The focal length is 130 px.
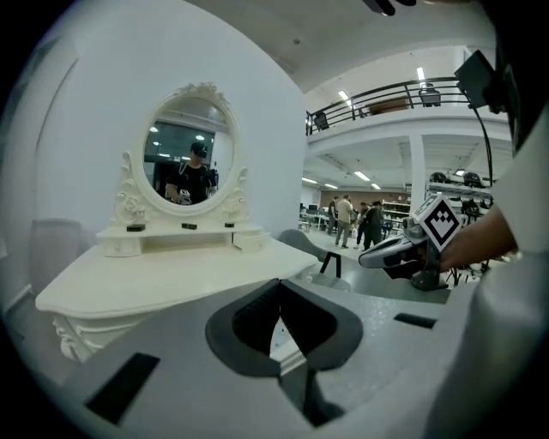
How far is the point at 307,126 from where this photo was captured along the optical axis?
320.2 centimetres

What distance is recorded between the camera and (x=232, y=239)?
1.975 feet

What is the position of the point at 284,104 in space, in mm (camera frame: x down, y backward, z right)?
(-883, -814, 55)

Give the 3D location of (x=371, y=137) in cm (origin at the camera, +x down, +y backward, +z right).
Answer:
(-152.6, -190.5, 180.5)

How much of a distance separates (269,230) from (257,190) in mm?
287

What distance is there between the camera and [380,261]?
0.186m

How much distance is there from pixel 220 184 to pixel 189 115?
40.9cm

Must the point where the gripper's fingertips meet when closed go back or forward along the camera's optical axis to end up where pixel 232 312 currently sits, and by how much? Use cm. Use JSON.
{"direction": "back", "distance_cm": 5.1}

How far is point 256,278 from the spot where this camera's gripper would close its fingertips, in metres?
0.298

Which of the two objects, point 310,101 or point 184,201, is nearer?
point 184,201

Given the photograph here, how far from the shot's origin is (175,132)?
46.1 centimetres

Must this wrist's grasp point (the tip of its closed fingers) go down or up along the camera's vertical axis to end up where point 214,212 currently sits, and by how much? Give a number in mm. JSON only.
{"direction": "up", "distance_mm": 80}

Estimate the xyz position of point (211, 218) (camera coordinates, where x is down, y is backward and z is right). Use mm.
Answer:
(5, -620, -337)

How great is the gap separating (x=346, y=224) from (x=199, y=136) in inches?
167.47

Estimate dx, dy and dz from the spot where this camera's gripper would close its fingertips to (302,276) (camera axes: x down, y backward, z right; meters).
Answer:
(0.202, -0.411, 0.100)

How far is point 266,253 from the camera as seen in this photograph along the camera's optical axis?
568mm

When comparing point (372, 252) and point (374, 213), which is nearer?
point (372, 252)

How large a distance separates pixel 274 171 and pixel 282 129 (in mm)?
347

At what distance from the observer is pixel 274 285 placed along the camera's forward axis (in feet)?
0.311

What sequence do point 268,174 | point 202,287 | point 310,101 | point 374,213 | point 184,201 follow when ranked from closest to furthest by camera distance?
point 202,287
point 184,201
point 268,174
point 374,213
point 310,101

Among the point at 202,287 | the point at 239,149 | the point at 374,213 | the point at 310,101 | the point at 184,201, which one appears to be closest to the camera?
the point at 202,287

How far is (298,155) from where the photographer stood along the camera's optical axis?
3.239 ft

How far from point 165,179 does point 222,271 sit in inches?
19.67

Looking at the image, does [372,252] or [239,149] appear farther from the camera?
[239,149]

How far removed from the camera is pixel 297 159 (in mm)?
978

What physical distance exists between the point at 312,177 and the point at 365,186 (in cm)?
268.6

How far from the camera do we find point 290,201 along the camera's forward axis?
0.992m
